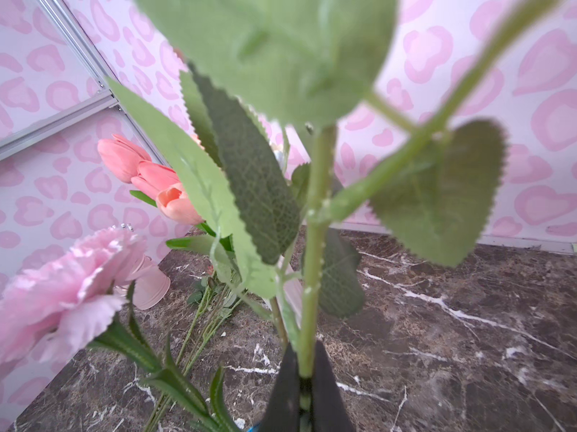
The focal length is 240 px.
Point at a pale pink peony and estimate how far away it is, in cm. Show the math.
Location: (58, 306)
Edges: (25, 270), (86, 343)
Size in pixels = sqrt((86 - 25)**2 + (343 - 270)**2) = 95 px
Real size ~ 3.9 cm
Distance = focal length * real size / size in pixels = 240 * 3.9 / 95 = 9.9 cm
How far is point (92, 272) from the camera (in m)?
0.102
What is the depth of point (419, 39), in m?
0.321
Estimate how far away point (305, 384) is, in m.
0.075
